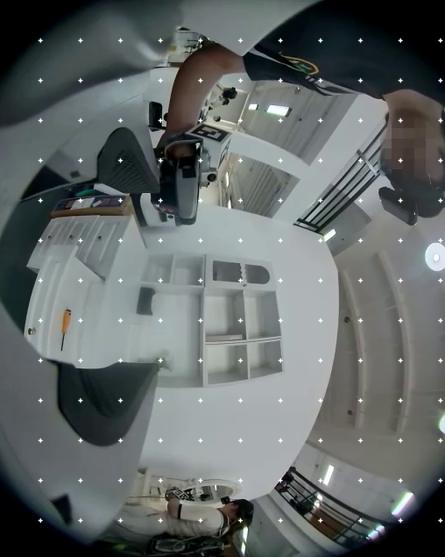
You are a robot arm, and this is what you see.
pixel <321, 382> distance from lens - 47 inches
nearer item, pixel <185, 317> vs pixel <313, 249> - pixel <185, 317>
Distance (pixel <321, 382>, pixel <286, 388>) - 25 inches
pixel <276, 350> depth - 40 inches
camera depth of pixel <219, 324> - 46 inches
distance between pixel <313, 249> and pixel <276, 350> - 73 inches
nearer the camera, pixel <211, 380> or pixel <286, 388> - pixel <211, 380>
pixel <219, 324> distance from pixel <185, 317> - 12 inches
